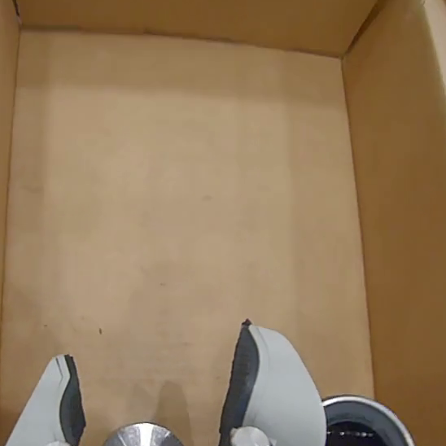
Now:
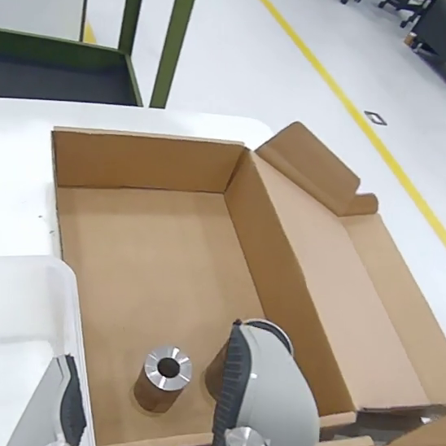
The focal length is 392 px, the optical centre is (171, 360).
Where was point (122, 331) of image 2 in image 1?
[97, 336]
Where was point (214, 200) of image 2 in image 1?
[322, 71]
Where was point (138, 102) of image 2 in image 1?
out of view
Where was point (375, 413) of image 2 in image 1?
out of view
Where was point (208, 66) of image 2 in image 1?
out of view
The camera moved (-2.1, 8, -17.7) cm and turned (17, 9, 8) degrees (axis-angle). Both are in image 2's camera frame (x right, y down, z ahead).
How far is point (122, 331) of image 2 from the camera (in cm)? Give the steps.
Same point in image 1: (97, 336)
Lens distortion: small
Without the rotation = (97, 336) rotated by (-17, -9, -8) degrees = (33, 472)
Disparity in y = 472 - 331 = 141 px
Pixels from centre = 472 - 360 = 112 px
Depth = (focal length * move down - pixels from centre * move ahead) / disparity = (392 * 8 - 112 * (-17.7)) / 141 = (3136 - (-1982.4)) / 141 = 5118.4 / 141 = 36.3 cm
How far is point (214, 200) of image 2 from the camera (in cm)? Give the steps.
Same point in image 1: (322, 71)
Lens distortion: too large to triangulate
Depth ~ 47.2 cm
